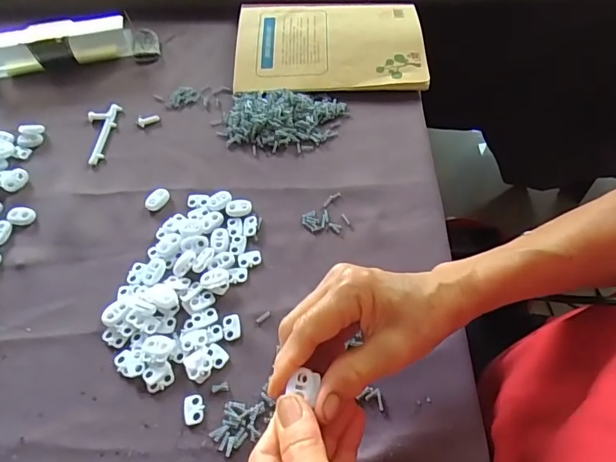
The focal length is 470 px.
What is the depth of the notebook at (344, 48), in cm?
52.9
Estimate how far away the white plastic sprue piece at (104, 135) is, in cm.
46.5
